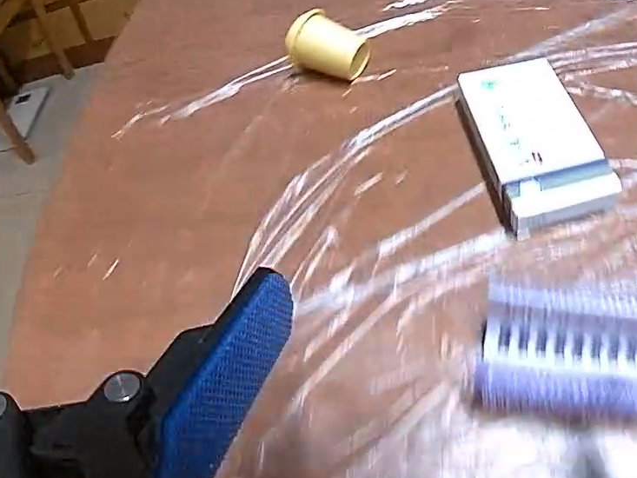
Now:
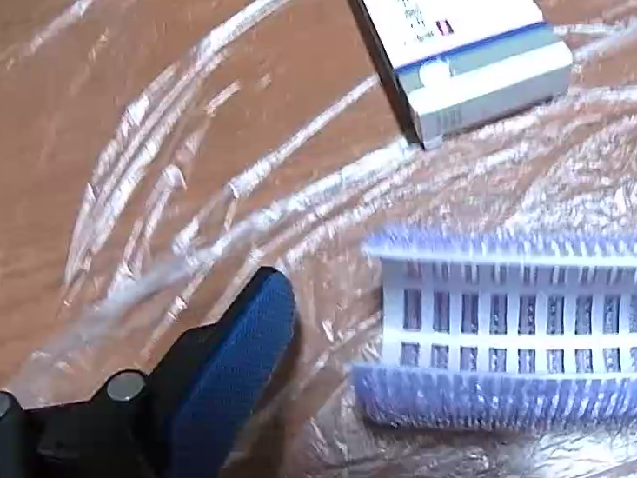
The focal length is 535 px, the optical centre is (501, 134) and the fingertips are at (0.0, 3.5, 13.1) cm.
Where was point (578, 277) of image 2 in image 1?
[613, 324]
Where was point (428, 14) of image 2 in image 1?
[526, 146]
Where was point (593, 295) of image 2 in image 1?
[620, 336]
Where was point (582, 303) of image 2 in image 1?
[613, 341]
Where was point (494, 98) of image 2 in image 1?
[567, 210]
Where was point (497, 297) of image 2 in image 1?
[560, 333]
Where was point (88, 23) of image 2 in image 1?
[239, 101]
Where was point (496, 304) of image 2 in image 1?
[559, 338]
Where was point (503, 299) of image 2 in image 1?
[564, 335]
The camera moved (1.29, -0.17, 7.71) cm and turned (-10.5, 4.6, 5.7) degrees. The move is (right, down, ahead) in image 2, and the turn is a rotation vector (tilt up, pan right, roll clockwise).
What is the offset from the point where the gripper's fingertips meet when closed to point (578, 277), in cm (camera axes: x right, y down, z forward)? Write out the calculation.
Match in image 1: (613, 324)
Lens distortion: too large to triangulate
Depth ≈ 12.0 cm
Right of the camera = (x - centre x) * depth / focal length = (578 - 501) * 12.0 / 535 = 1.7 cm
Down from the camera = (y - centre y) * depth / focal length = (277 - 134) * 12.0 / 535 = 3.2 cm
From the fingertips = (right, down, depth) - fingertips = (1.7, 3.2, 12.0) - (0.0, 3.5, 13.1) = (1.7, -0.3, -1.1) cm
Between the fingers? yes
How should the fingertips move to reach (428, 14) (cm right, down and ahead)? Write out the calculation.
Match in image 1: (526, 146)
Lens distortion: small
Without the rotation = (526, 146) rotated by (10.5, -4.6, -5.7) degrees = (479, 47)
Shift in x = 479 - 428 = 51 px
Pixels from centre = 479 - 501 = -22 px
Depth = (focal length * move right - pixels from centre * move ahead) / shift = (535 * 1.29 - (-22) * 7.71) / 51 = (690.15 - (-169.62)) / 51 = 859.77 / 51 = 16.9 cm
Right of the camera = (x - centre x) * depth / focal length = (428 - 501) * 16.9 / 535 = -2.3 cm
Down from the camera = (y - centre y) * depth / focal length = (14 - 134) * 16.9 / 535 = -3.8 cm
From the fingertips = (right, down, depth) - fingertips = (-2.3, -3.8, 16.9) - (0.0, 3.5, 13.1) = (-2.3, -7.3, 3.8) cm
Between the fingers? no
